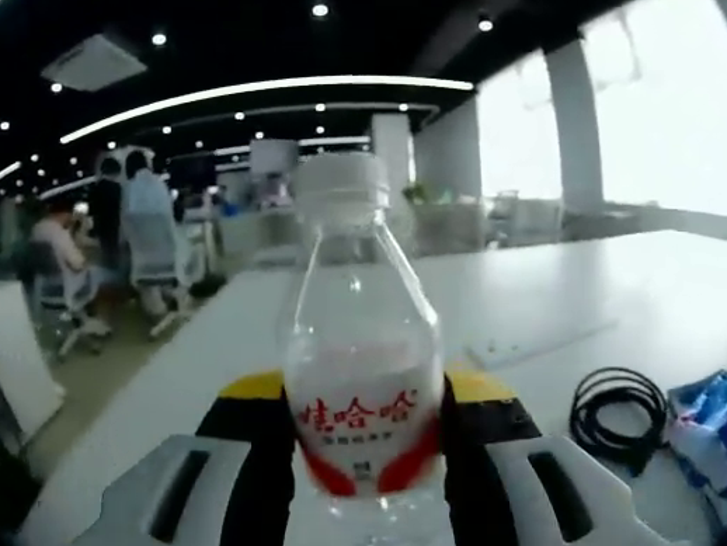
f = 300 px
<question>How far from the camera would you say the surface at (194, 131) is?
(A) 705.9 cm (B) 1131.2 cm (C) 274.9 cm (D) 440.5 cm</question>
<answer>D</answer>
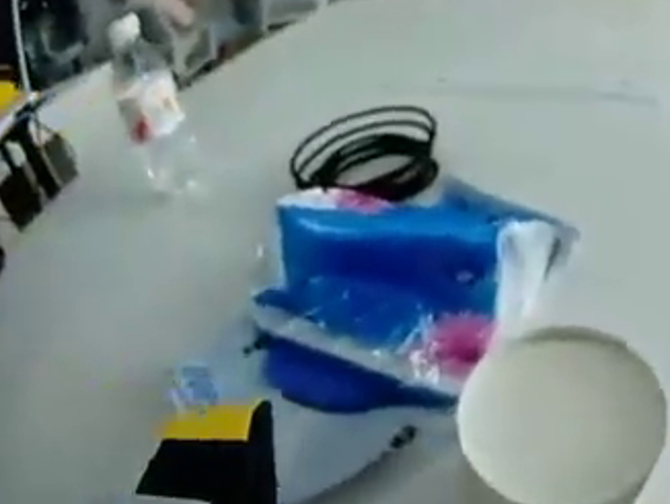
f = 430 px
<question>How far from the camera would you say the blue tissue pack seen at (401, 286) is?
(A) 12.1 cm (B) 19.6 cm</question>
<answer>B</answer>
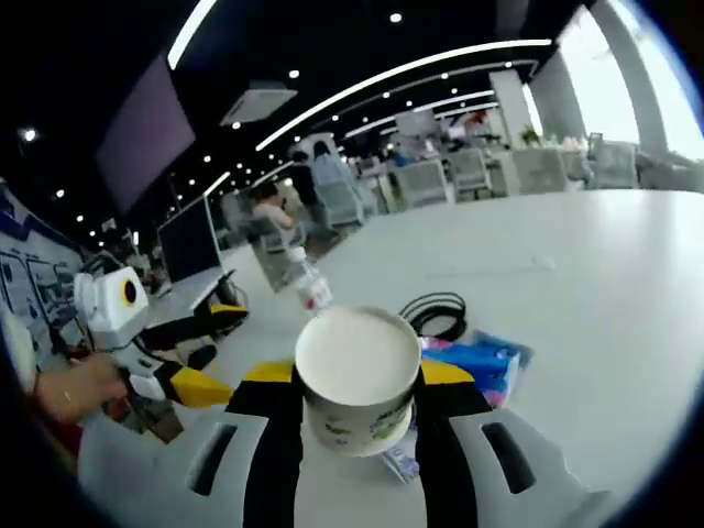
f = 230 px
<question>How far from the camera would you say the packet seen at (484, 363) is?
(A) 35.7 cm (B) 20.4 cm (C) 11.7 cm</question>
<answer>B</answer>
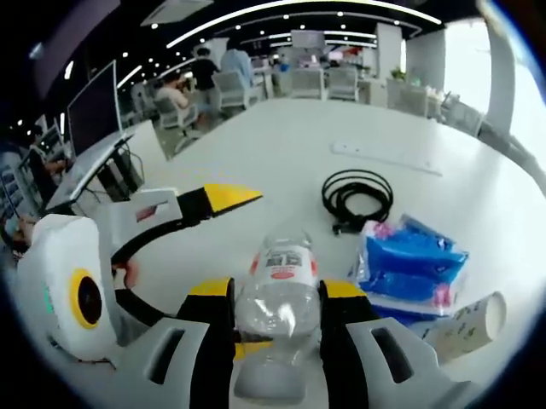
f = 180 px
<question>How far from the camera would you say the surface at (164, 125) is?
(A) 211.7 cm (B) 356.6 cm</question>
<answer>A</answer>
